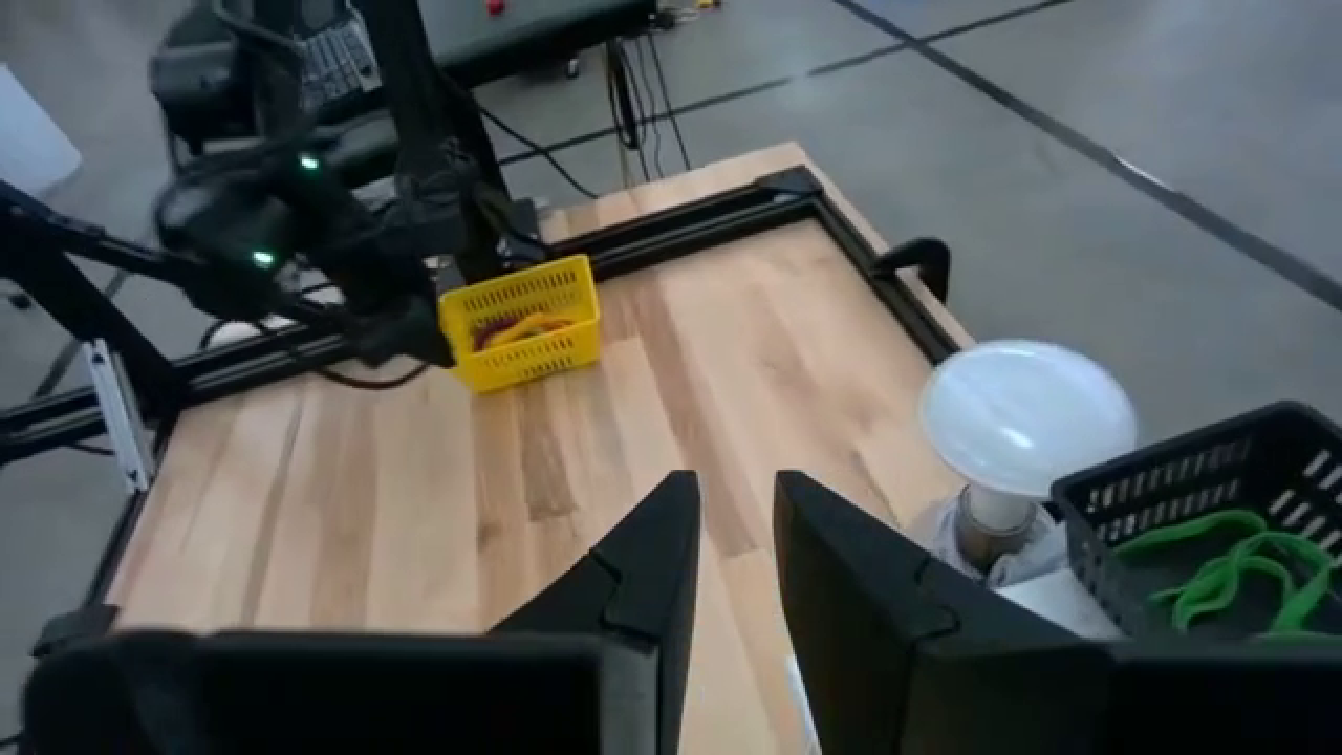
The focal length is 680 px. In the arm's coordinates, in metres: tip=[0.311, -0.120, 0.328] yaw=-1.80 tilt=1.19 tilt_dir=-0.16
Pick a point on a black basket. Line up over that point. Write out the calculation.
Black basket: at (1254, 462)
Going straight down, the gripper lands: below the picture
Error right in the picture ≈ 0.213 m
Error up in the picture ≈ 0.120 m
Picture right, in the arm's axes = (cos(yaw), sin(yaw)) = (cos(-1.80), sin(-1.80)) = (-0.227, -0.974)
Picture up, in the arm's axes = (-sin(yaw), cos(yaw)) = (0.974, -0.227)
Move = error right × picture right + error up × picture up = 0.213 × (-0.227, -0.974) + 0.120 × (0.974, -0.227) = (0.069, -0.235) m
Target = tip + move = (0.311, -0.120) + (0.069, -0.235) = (0.380, -0.355) m
Length of the move = √(0.069² + (-0.235)²) = 0.245 m
Lined up to begin with (within 0.02 m)? 0.245 ≥ 0.02, so no
